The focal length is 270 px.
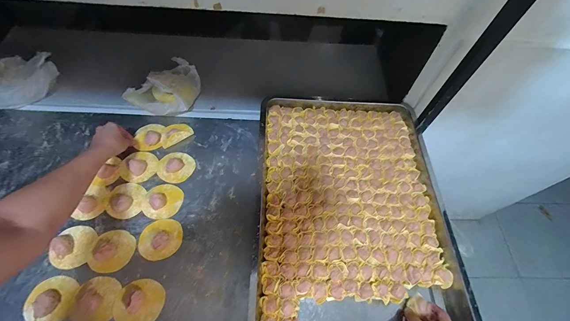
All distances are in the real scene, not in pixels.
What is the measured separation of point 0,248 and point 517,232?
1.89m

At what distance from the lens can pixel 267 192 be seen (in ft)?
1.87

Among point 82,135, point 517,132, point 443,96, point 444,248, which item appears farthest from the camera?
point 517,132

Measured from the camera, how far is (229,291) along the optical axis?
490 mm

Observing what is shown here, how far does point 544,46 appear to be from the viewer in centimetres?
55.2

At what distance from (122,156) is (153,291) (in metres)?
0.31

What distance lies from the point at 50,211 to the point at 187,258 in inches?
9.25

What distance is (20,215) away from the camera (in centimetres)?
33.7

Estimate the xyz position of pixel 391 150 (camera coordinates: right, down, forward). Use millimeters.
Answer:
(250, -23, 630)

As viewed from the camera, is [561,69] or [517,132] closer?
[561,69]

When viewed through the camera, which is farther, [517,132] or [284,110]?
[517,132]

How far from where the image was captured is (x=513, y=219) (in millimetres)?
1412

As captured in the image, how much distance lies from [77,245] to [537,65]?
1.03 meters

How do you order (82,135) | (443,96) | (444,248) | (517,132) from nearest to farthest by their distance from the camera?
(444,248) < (443,96) < (82,135) < (517,132)

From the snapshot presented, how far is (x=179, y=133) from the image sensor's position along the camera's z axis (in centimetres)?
63.1

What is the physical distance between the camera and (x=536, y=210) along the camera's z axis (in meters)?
1.43

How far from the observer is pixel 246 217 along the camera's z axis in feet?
1.82

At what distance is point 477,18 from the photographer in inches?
19.58

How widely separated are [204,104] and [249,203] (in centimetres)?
31.4

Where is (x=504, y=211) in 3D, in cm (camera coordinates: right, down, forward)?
(116.0, 27.1, 141.7)

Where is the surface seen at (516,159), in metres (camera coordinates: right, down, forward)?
(0.795, -0.005, 0.921)

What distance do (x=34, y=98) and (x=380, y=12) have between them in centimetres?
83.0
